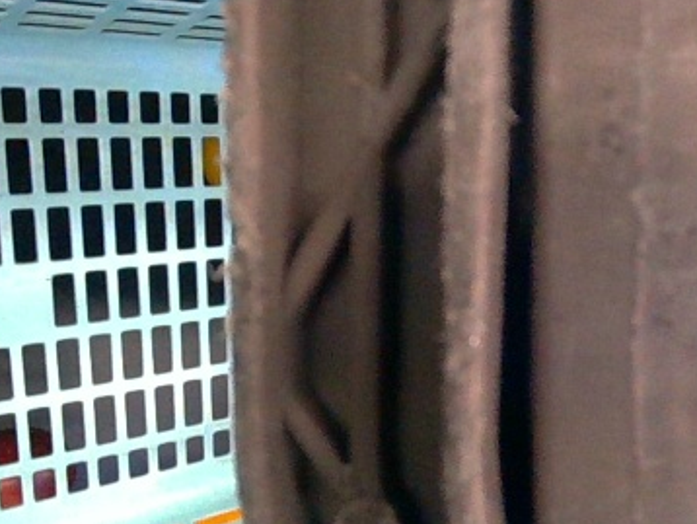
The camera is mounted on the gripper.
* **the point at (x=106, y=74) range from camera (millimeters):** 302
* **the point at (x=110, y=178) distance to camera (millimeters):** 307
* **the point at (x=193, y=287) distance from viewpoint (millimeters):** 339
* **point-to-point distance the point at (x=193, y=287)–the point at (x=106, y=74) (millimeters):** 95
